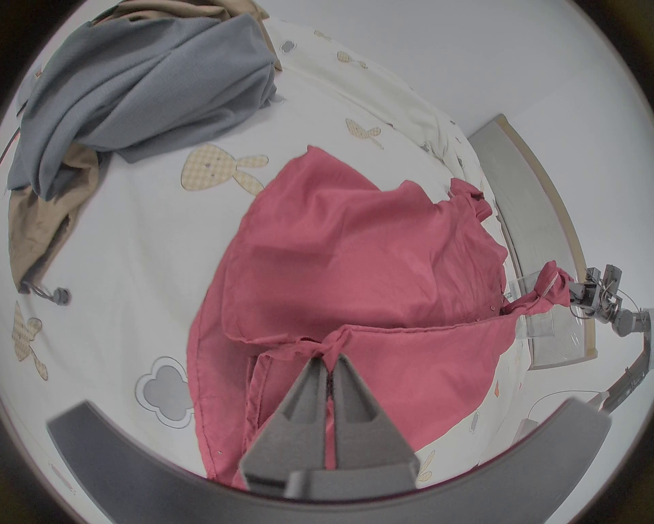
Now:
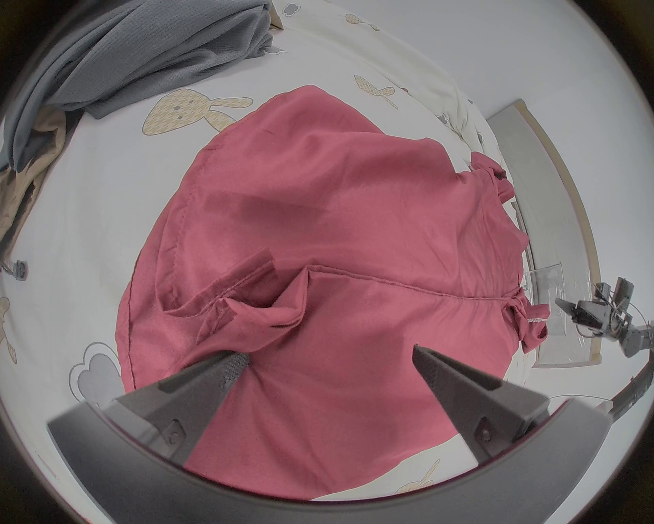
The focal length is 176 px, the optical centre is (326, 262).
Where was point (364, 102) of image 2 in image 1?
[356, 149]
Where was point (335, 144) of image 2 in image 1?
[337, 205]
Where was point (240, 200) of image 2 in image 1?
[278, 253]
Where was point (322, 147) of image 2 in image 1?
[328, 208]
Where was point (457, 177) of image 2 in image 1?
[435, 207]
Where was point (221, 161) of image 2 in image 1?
[260, 223]
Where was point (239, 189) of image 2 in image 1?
[276, 245]
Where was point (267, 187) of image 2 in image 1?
[295, 242]
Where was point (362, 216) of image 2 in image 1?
[358, 256]
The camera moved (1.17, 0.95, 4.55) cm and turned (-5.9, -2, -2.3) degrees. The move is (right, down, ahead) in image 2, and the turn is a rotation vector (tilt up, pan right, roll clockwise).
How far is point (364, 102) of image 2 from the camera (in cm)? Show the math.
Same point in image 1: (356, 149)
Lens distortion: too large to triangulate
Depth ~ 17.5 cm
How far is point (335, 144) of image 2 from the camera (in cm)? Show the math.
Same point in image 1: (337, 205)
Lens distortion: too large to triangulate
Depth ~ 9.8 cm
